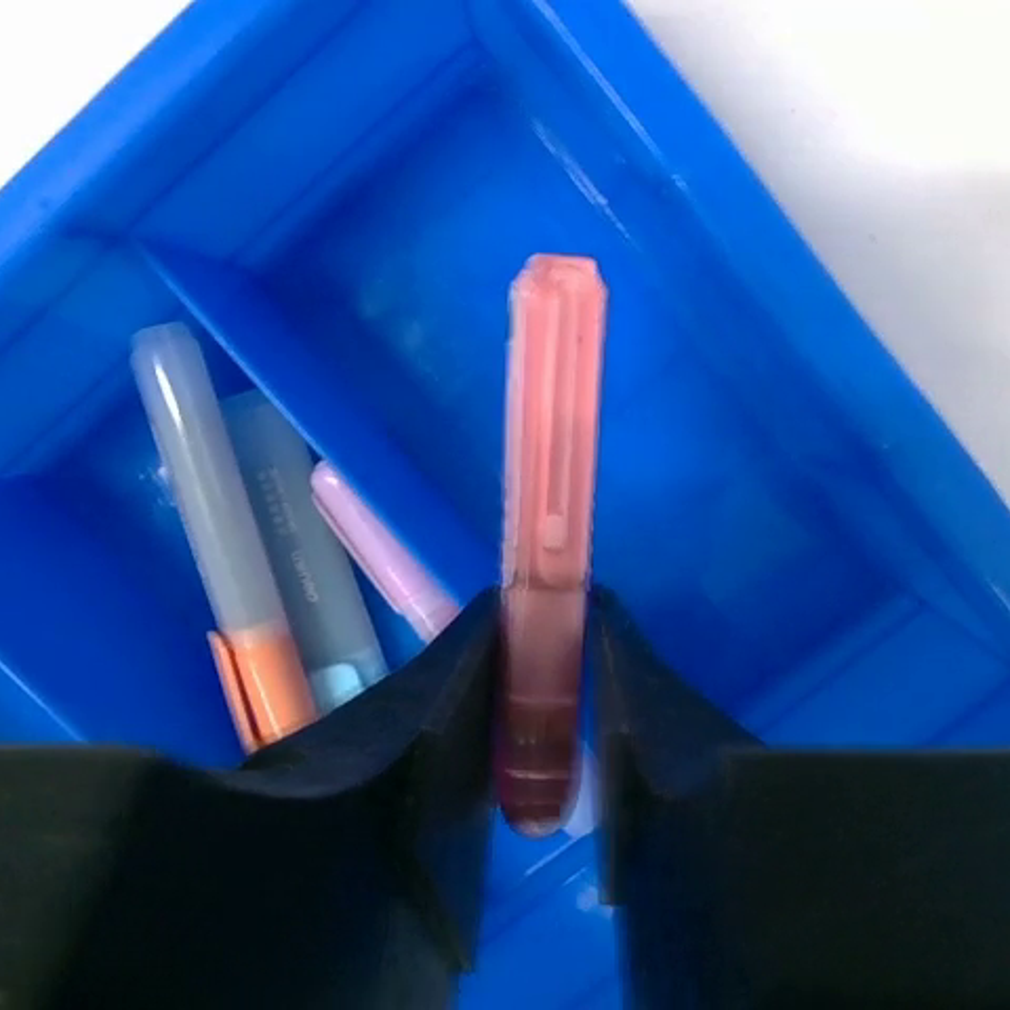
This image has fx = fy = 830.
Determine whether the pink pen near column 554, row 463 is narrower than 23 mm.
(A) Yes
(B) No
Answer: A
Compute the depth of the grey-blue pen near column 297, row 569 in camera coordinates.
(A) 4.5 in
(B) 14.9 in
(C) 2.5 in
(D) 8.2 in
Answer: D
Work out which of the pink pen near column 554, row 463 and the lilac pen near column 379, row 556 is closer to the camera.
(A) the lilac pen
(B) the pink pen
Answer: B
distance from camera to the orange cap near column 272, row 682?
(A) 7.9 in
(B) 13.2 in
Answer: A
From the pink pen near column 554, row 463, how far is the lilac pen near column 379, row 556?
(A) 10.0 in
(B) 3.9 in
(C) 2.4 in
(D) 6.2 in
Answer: B
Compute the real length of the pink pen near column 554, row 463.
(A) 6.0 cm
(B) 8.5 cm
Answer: B
